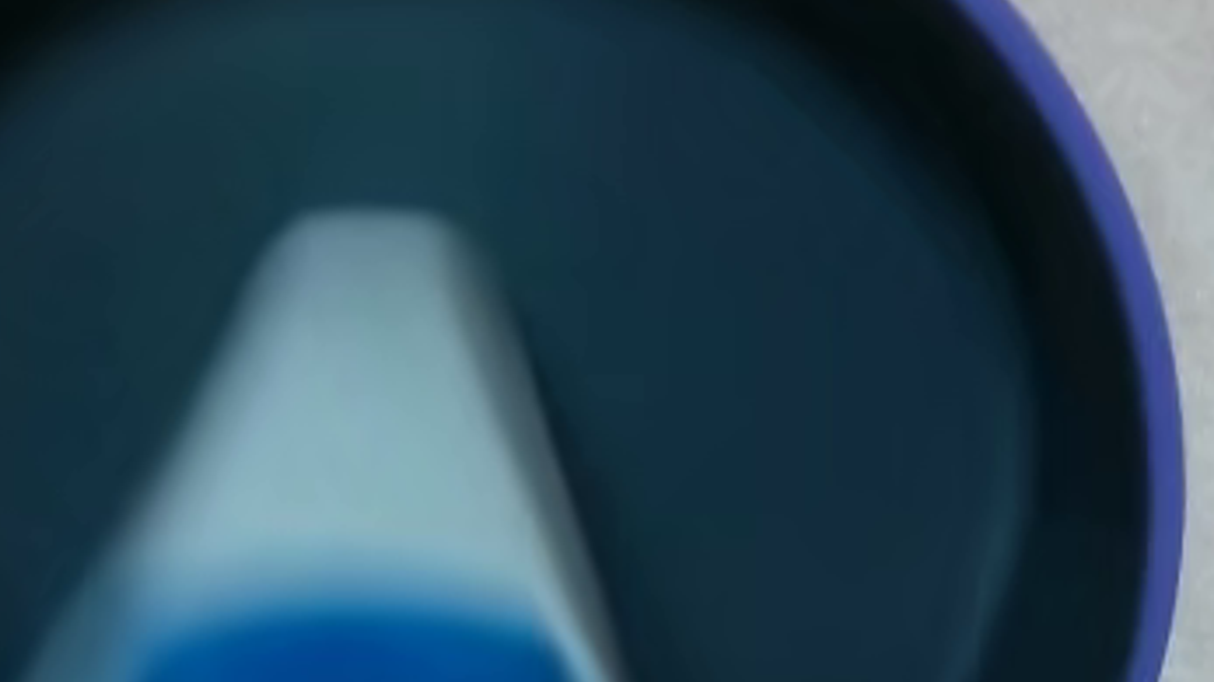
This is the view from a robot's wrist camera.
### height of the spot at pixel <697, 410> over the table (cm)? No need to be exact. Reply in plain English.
Its height is 0cm.

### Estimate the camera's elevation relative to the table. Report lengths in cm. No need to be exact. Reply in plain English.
The camera is at 22cm.

